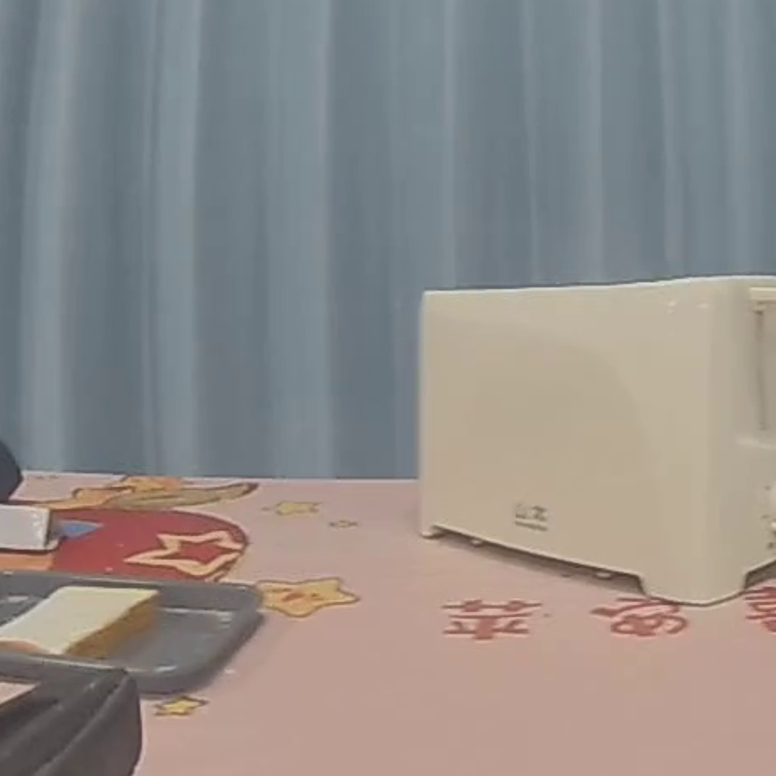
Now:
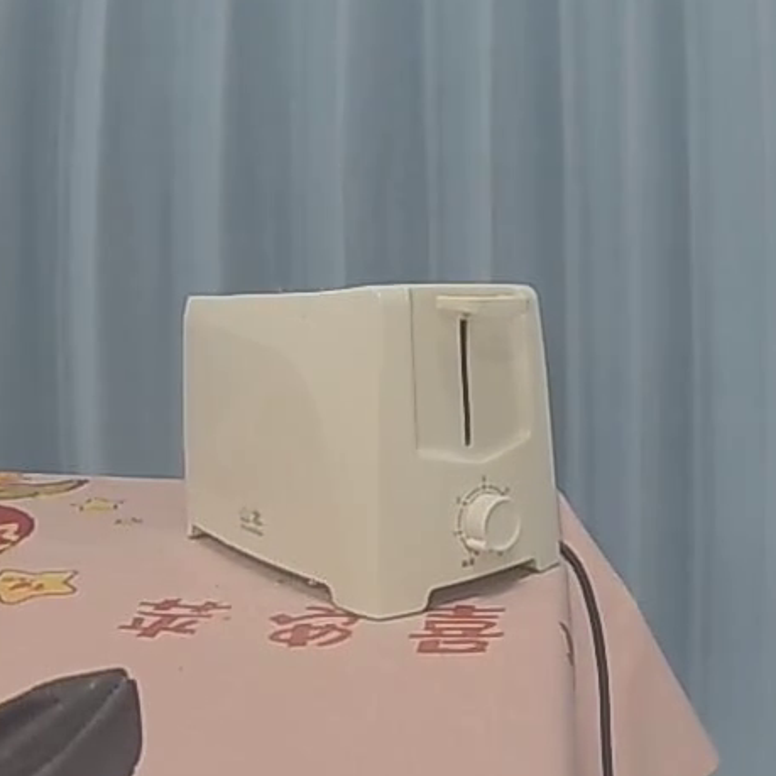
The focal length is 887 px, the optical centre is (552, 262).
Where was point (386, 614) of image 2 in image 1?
[709, 600]
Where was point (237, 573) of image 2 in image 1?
[515, 570]
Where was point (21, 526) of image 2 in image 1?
[231, 534]
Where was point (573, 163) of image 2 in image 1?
[679, 161]
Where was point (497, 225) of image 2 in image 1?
[608, 223]
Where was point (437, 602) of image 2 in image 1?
[749, 586]
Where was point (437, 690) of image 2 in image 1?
out of view
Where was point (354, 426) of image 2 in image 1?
[677, 417]
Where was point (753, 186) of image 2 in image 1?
out of view
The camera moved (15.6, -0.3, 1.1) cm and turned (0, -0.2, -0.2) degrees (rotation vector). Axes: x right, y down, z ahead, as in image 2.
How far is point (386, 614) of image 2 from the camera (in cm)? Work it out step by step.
Match in image 1: (709, 600)
Lens distortion: too large to triangulate
Estimated depth ≈ 40.0 cm
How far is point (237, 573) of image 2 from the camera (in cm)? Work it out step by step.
Match in image 1: (515, 570)
Lens distortion: too large to triangulate
Estimated depth ≈ 46.9 cm
